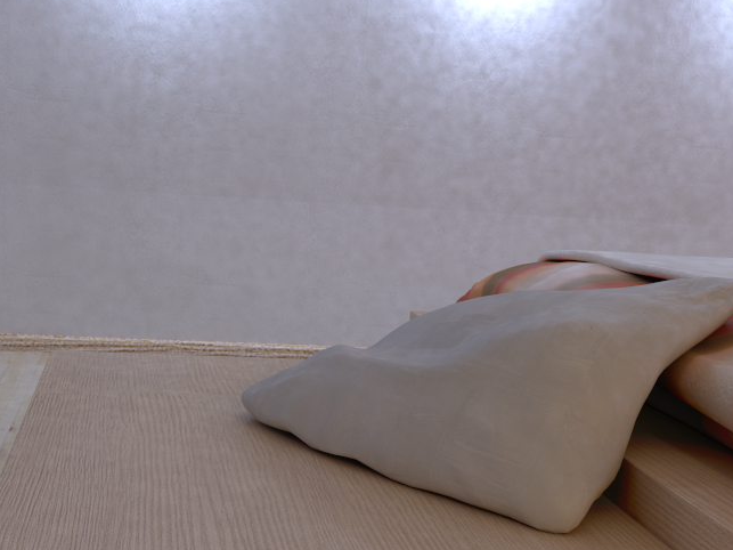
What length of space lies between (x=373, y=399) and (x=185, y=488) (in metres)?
0.24

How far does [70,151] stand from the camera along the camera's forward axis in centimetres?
282

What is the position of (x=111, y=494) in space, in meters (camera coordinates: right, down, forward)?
(-0.25, 0.22, 0.98)

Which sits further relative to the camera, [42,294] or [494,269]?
[494,269]

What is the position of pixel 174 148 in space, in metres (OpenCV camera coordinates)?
(-0.55, -0.36, 2.89)

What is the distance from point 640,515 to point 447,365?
9.8 inches

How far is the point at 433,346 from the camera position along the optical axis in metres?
1.22

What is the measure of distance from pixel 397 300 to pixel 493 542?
215 cm

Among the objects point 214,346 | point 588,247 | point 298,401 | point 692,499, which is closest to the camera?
point 692,499

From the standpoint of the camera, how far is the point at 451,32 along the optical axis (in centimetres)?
301

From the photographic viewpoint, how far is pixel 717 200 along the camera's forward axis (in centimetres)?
327

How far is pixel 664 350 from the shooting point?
3.57ft

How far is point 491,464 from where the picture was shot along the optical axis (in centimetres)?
102

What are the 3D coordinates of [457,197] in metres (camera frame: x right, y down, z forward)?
(0.27, -0.23, 3.09)

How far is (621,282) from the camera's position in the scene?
1.52m

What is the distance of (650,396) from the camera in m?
1.29

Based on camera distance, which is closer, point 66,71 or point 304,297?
point 66,71

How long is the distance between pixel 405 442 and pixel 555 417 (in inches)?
6.4

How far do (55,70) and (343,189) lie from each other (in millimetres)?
891

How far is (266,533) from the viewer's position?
919 mm

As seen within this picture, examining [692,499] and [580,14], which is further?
[580,14]

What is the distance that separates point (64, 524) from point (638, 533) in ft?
1.82

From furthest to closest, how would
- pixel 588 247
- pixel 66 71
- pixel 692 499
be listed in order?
pixel 588 247 → pixel 66 71 → pixel 692 499
